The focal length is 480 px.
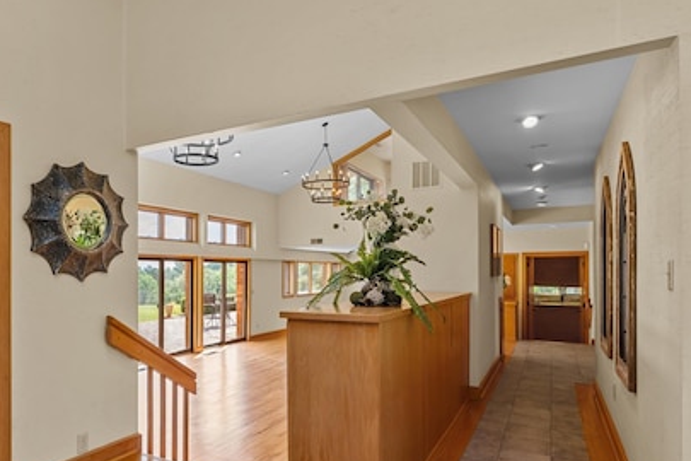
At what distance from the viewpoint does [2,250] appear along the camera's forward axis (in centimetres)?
224

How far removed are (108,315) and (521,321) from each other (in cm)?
1030

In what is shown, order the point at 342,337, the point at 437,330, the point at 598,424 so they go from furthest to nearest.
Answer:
the point at 598,424, the point at 437,330, the point at 342,337

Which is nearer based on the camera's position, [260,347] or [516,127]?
[516,127]

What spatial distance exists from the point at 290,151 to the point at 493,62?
324 inches

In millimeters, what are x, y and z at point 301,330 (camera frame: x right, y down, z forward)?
(-243, 529, 2469)

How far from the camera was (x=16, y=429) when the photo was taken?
2.22 m

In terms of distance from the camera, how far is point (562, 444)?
378cm

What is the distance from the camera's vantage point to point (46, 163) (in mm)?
2541

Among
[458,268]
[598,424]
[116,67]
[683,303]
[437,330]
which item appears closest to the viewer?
[683,303]

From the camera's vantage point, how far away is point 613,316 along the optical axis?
13.2 feet

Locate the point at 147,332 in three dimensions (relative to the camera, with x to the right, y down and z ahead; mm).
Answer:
(-3650, 1869, 8206)

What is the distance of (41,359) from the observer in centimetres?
238

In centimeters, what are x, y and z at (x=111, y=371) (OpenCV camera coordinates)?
(-151, 91, 281)

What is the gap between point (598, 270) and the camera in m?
5.57

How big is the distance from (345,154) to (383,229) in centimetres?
860

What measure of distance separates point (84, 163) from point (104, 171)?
15cm

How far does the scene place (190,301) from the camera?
9.19m

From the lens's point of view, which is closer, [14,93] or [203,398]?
[14,93]

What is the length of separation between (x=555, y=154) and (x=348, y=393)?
14.2ft

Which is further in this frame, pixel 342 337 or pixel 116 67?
pixel 116 67

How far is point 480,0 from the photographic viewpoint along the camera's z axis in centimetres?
228

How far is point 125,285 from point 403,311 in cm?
180
